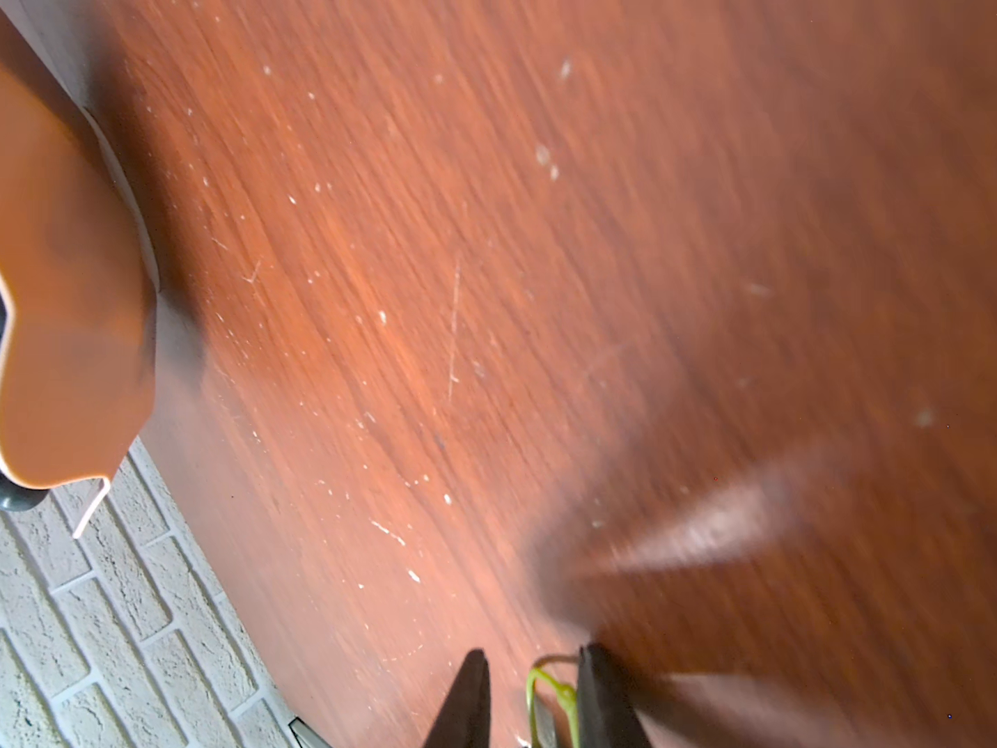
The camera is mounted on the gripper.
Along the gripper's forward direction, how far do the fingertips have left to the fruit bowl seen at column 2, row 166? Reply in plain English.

Depth-wise, along the approach, the fruit bowl seen at column 2, row 166 lies in front of the fingers by 0.087 m.

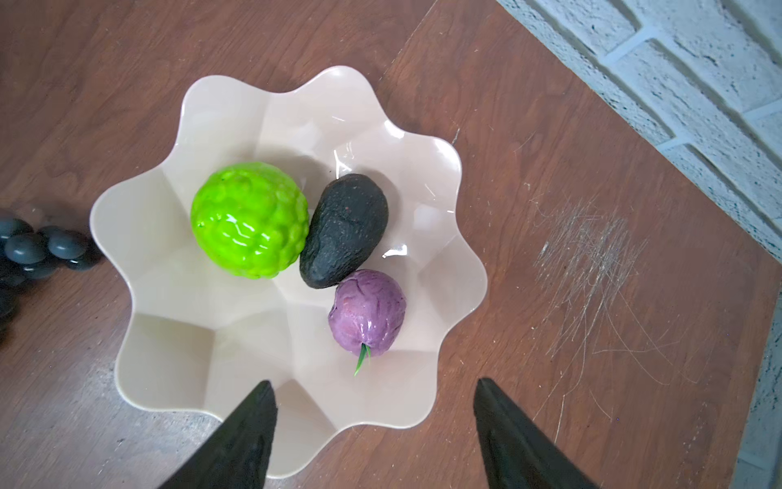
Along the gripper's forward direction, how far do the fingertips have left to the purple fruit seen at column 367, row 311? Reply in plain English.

Depth-wise, along the approach, the purple fruit seen at column 367, row 311 lies in front of the fingers by 0.082 m.

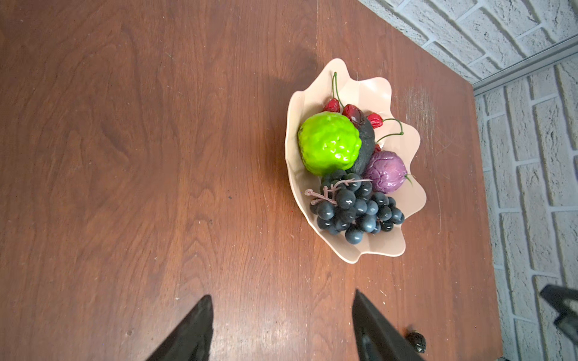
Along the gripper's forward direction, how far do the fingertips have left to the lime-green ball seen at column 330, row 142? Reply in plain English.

Depth-wise, along the approach, the lime-green ball seen at column 330, row 142 lies in front of the fingers by 0.180 m.

